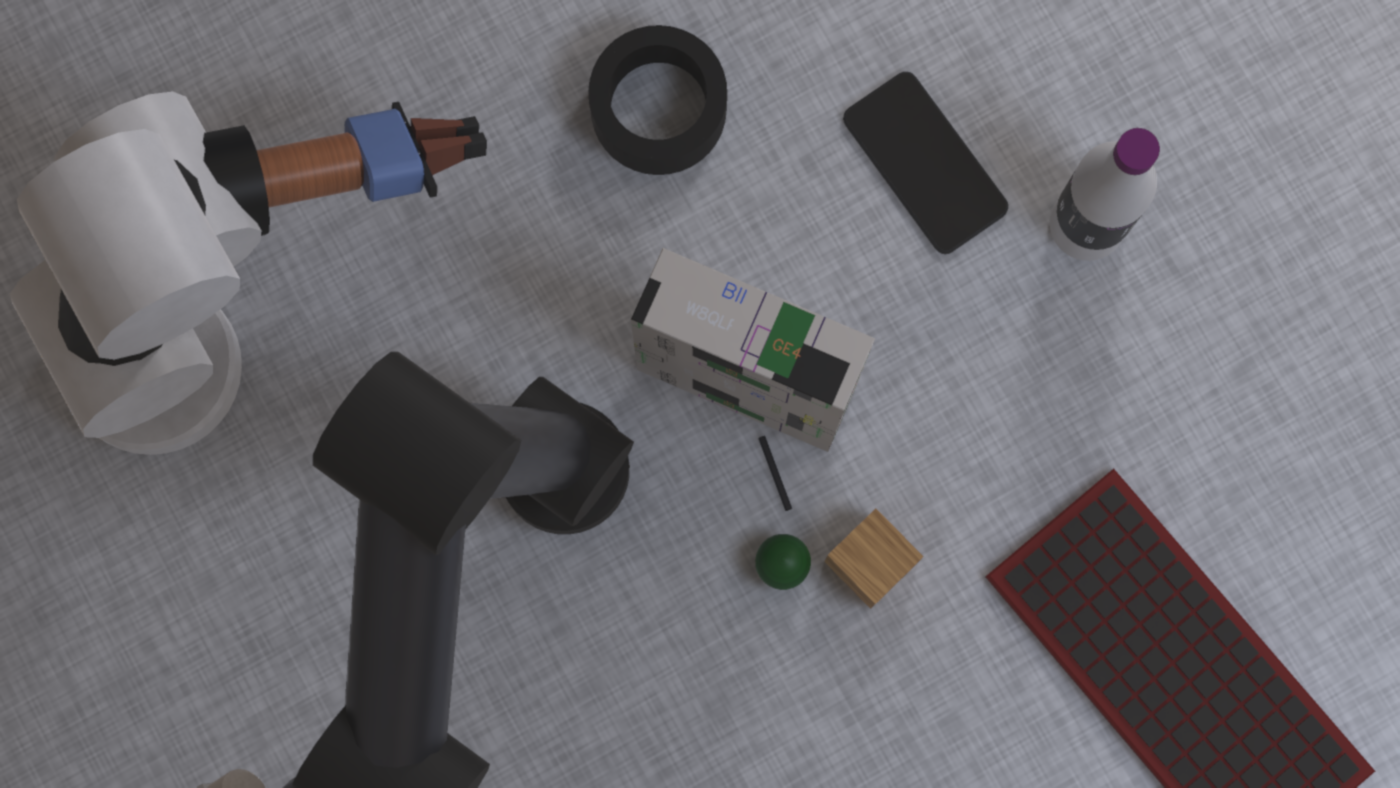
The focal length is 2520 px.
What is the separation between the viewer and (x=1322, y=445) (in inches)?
77.12

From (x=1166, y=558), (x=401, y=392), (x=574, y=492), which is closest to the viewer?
(x=401, y=392)

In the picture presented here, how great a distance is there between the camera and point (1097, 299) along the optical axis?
1977 mm

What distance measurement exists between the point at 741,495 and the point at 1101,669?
0.305 m

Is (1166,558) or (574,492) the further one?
(1166,558)

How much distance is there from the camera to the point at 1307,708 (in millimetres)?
1912

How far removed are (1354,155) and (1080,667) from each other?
0.466 metres

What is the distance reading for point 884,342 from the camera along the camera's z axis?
77.60 inches

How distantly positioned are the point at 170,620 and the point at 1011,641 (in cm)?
64.6

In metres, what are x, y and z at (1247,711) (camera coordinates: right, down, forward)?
(0.416, 0.241, 1.912)

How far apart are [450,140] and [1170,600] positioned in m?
0.647

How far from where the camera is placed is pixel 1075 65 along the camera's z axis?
2008 millimetres

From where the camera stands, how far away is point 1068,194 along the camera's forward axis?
1.886 m

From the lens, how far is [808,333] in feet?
5.768

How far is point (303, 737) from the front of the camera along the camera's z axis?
1921 mm

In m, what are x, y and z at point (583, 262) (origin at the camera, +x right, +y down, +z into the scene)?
(-0.092, -0.103, 1.981)
